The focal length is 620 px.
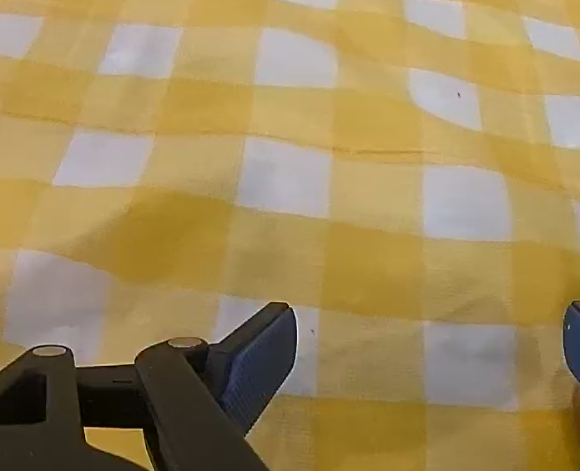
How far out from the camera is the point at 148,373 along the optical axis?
98mm

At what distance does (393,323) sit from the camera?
189 mm

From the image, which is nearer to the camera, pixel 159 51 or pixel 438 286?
pixel 438 286

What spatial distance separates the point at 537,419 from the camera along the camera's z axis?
0.579 ft

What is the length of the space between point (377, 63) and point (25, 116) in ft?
0.465

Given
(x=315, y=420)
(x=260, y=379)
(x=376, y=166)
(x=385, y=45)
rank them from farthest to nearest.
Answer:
(x=385, y=45) > (x=376, y=166) > (x=315, y=420) > (x=260, y=379)

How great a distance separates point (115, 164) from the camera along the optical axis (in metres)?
0.205

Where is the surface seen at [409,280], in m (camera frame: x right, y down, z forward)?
(0.038, 0.015, 0.196)

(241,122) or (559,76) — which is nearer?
(241,122)

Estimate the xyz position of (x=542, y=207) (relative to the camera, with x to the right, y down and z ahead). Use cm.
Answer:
(9.1, -0.9, 21.4)

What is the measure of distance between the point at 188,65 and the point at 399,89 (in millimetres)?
84

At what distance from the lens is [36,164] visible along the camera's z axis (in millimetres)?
202

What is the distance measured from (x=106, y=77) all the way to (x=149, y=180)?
53 millimetres

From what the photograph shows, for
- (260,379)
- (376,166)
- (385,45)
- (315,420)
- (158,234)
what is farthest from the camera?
(385,45)

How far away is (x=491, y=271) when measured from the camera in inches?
7.86

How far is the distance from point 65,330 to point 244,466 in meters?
0.120

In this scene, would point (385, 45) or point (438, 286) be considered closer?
point (438, 286)

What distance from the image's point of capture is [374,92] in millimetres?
234

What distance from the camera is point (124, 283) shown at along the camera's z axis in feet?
0.605

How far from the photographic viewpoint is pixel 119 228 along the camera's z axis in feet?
0.629

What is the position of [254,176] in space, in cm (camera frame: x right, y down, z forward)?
(-1.2, -2.0, 20.8)

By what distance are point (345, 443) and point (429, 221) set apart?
0.265 feet

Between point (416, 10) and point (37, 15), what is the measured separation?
0.563 ft
